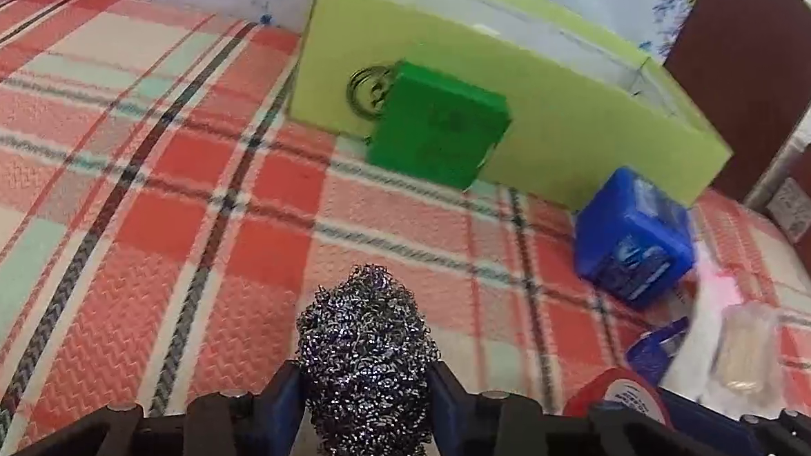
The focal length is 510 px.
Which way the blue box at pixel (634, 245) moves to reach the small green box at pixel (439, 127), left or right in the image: left.
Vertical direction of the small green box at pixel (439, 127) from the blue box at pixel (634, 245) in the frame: up
